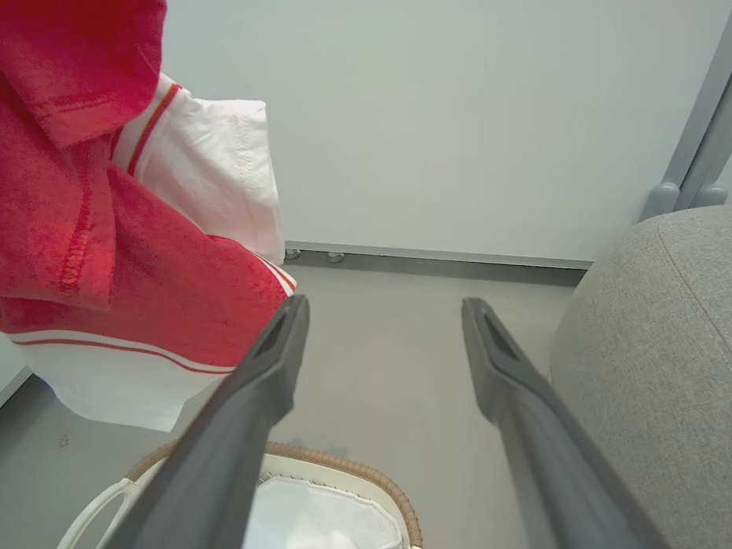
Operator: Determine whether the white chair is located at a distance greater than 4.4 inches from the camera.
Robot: I can't see the white chair here.
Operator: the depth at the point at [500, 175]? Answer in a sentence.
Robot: The distance between the camera and the point at [500, 175] comes out to 23.7 inches.
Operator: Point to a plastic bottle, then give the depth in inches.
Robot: I can't find the plastic bottle in this picture.
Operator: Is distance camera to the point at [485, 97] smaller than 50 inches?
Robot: Yes
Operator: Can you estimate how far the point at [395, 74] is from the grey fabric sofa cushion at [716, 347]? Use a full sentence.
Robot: The estimated distance from the point at [395, 74] to the grey fabric sofa cushion at [716, 347] is 19.0 inches.
